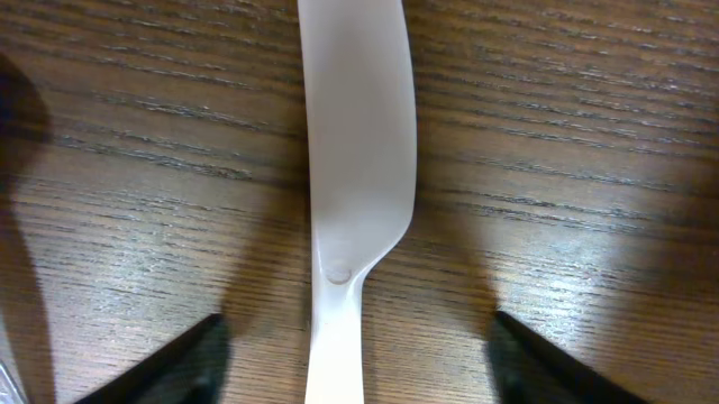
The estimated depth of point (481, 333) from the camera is 97 millimetres.
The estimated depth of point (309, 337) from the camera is 98 millimetres.
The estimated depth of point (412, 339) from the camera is 98 millimetres.
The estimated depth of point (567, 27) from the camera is 67 millimetres.
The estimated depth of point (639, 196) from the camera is 81 millimetres.
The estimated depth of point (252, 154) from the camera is 78 millimetres.
